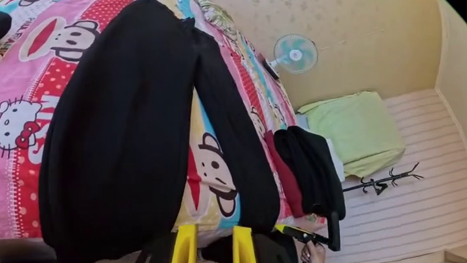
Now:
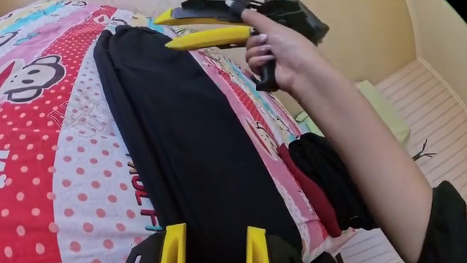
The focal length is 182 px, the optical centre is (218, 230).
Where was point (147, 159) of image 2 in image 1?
[161, 123]
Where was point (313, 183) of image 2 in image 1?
[287, 168]
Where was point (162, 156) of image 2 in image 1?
[170, 123]
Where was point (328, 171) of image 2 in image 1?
[302, 161]
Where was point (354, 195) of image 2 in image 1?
[320, 186]
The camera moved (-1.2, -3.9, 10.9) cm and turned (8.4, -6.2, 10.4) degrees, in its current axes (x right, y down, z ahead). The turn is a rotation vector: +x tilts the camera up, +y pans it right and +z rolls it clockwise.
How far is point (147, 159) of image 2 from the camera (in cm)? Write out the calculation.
In image 1: (161, 123)
Lens distortion: too large to triangulate
Depth by eye ≈ 19.0 cm
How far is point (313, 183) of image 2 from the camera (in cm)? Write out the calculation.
In image 1: (287, 168)
Lens distortion: too large to triangulate
Depth by eye ≈ 52.7 cm
